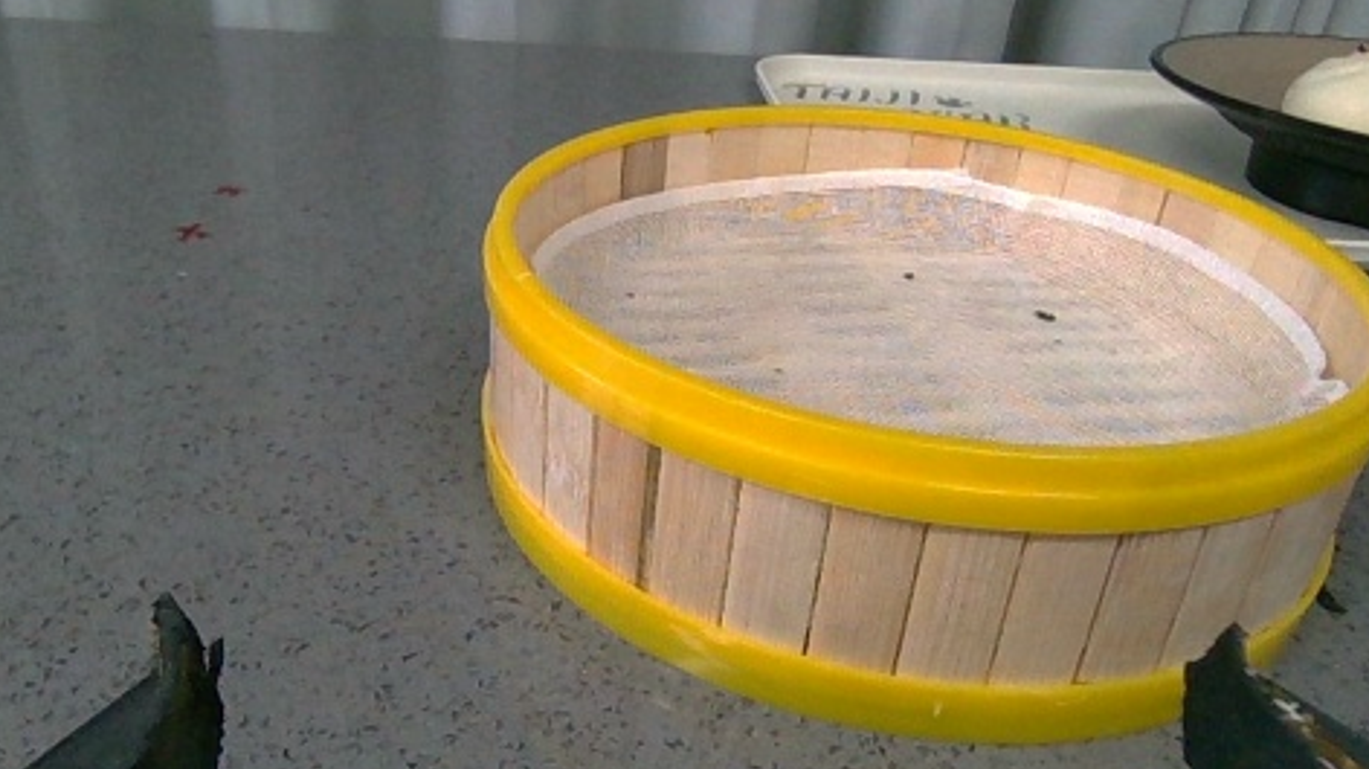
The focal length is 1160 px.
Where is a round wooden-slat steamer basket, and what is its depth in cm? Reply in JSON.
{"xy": [862, 573], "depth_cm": 21.6}
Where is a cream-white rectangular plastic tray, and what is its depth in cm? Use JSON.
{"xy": [1121, 108], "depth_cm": 67.7}
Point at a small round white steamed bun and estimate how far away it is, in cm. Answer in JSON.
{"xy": [1364, 88], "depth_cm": 47.9}
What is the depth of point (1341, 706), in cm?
24.9
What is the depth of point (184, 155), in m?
0.524
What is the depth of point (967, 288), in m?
0.359
